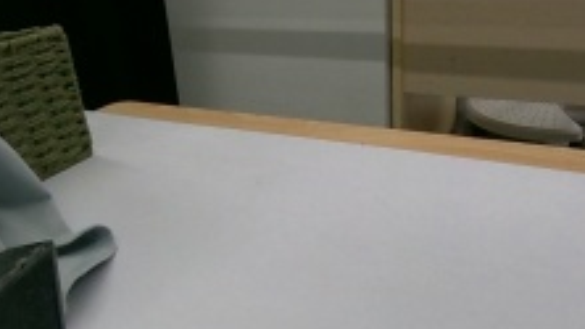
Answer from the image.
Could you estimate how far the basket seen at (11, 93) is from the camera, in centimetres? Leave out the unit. 46.9
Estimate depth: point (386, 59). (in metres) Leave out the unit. 1.621
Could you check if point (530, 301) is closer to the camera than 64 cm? yes
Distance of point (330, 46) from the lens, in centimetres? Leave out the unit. 167.8
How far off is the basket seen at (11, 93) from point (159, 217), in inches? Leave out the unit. 6.7
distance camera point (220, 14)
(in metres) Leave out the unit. 1.824
